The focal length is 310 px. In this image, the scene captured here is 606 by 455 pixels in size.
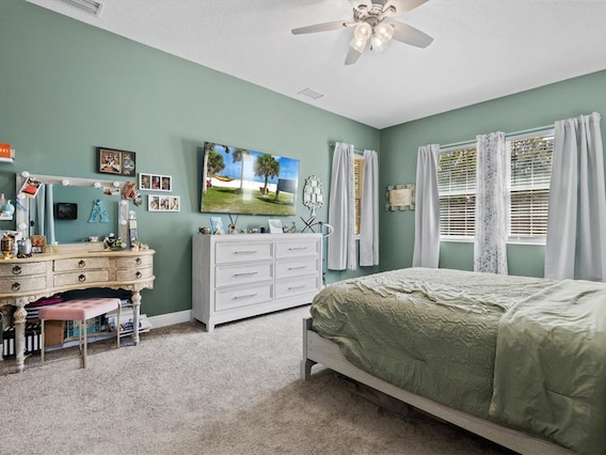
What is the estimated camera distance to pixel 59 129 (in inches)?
106

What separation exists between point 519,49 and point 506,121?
4.17 ft

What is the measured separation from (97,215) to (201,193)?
1.01 meters

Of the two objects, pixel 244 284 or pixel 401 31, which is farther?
pixel 244 284

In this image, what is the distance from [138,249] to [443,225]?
4.19m

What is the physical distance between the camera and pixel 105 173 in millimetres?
2920

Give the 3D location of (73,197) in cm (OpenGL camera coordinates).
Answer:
(-205, 27, -276)

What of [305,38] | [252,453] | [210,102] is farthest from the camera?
[210,102]

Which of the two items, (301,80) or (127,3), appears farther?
(301,80)

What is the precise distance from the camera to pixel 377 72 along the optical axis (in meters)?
3.53

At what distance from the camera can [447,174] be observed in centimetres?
470

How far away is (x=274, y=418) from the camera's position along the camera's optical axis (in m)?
1.72

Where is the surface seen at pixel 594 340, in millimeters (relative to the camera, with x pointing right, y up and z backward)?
(1117, -430, -1149)

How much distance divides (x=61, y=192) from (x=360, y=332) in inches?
109

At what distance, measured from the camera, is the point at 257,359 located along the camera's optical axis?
248 centimetres

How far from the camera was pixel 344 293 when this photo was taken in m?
2.02

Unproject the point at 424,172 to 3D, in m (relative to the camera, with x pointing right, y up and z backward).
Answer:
(1.92, 0.87, -4.79)

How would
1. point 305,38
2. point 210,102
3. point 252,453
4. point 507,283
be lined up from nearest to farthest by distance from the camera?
point 252,453
point 507,283
point 305,38
point 210,102

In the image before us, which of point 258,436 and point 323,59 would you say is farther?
point 323,59

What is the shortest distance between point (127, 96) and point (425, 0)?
108 inches

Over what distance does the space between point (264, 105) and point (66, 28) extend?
2.06 m

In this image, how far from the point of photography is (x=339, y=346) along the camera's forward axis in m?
1.91

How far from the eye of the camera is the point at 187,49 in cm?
319
